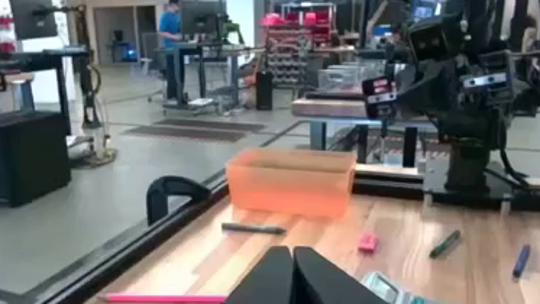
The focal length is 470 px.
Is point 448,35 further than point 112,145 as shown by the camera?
No

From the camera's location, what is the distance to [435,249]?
1.845 ft

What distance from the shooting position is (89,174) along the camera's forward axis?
3911mm

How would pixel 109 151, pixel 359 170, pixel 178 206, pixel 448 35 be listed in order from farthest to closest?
pixel 109 151
pixel 359 170
pixel 178 206
pixel 448 35

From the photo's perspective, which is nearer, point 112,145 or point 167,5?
point 112,145

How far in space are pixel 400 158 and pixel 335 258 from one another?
7.602ft

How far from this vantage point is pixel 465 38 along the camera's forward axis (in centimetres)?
62.4

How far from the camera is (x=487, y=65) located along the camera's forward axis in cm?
60.5

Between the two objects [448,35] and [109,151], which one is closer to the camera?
[448,35]

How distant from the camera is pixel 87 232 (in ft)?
9.111

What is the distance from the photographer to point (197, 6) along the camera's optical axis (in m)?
5.295

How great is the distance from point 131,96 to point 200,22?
1325 millimetres

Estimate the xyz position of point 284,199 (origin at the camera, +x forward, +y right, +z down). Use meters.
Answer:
(0.691, 0.021, 0.070)

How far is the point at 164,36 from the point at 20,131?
248.9 centimetres

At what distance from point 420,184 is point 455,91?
0.203 m

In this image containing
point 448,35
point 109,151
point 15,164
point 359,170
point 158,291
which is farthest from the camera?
point 109,151

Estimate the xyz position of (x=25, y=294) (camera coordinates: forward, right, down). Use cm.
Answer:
(210.6, -114.7, 66.7)

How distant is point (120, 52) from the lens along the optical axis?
18.153 feet

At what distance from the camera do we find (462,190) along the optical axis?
0.719 meters

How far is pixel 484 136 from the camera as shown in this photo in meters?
0.698

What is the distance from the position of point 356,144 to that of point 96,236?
1622 millimetres

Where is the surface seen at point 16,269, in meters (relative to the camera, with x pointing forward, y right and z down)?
(2.321, -1.305, 0.606)

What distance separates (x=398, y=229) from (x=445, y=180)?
0.169m
